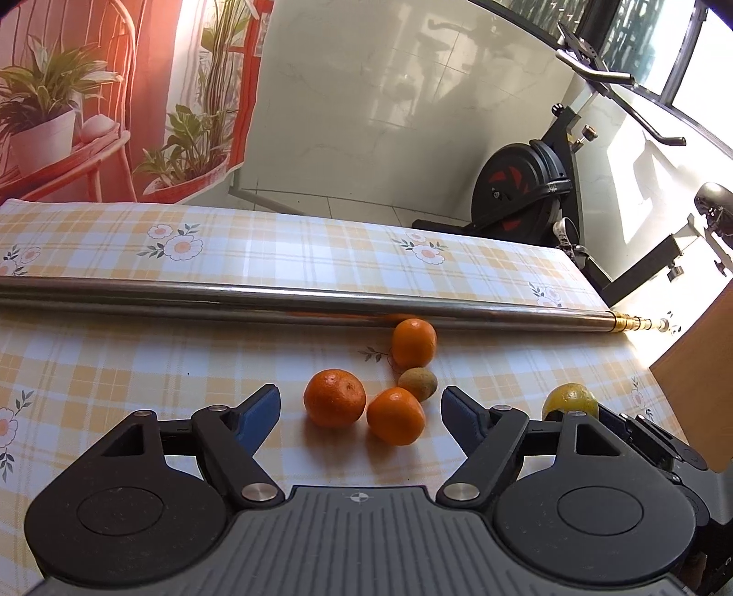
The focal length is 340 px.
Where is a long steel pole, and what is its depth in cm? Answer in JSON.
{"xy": [74, 296], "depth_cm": 19.3}
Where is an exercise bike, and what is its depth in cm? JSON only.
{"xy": [525, 191], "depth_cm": 104.8}
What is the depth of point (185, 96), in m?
0.617
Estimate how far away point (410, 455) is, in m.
0.214
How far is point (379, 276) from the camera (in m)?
0.336
